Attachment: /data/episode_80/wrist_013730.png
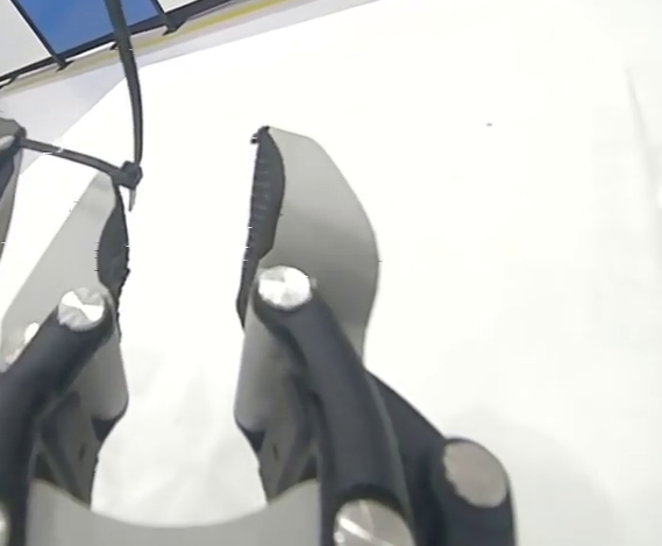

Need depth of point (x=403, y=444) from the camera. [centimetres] Its depth is about 8.0 cm.
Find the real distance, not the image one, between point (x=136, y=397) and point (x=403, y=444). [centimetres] I get 24.3 cm.
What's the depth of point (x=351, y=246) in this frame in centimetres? It's 9.6 cm away.
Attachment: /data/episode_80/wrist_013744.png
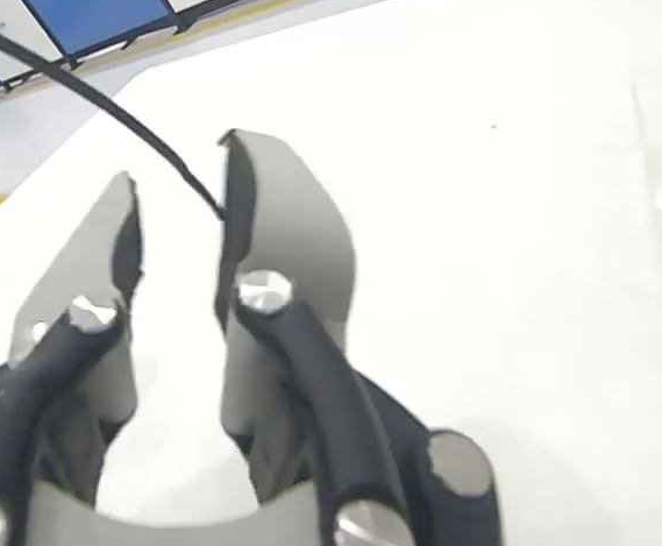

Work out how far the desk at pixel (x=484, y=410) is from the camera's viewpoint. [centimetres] Roughly 22.6 cm.
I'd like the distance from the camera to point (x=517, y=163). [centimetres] That's 29.6 cm.
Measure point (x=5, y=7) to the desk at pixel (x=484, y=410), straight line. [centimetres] Estimated: 374.3 cm.
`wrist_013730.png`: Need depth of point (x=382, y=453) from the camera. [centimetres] 7.1 cm, roughly.
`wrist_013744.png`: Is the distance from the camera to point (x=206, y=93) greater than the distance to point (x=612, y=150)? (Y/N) Y
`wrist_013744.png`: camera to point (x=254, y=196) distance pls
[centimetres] Maybe 10.1 cm.
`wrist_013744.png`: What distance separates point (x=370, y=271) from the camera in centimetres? Roughly 28.8 cm from the viewpoint.
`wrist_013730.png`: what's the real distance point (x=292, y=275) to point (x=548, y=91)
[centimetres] Somewhere around 28.8 cm.
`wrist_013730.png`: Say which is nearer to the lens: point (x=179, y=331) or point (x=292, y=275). Going with point (x=292, y=275).
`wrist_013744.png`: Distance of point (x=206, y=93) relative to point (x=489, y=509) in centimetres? My estimate is 50.3 cm.
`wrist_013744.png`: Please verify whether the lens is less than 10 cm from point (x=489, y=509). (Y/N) Y
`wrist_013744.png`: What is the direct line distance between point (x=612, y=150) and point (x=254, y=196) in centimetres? Somewhere around 23.5 cm.
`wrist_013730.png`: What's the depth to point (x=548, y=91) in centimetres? It's about 32.1 cm away.
